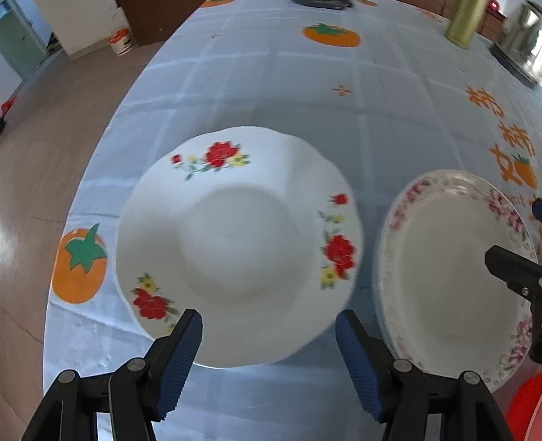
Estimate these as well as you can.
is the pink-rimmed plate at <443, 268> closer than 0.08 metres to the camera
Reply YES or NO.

NO

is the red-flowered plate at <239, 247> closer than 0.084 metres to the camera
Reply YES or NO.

NO

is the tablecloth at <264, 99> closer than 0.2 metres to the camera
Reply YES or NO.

NO

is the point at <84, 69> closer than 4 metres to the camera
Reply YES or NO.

YES

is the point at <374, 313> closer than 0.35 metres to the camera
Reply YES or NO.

YES

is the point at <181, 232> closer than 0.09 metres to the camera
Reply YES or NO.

NO

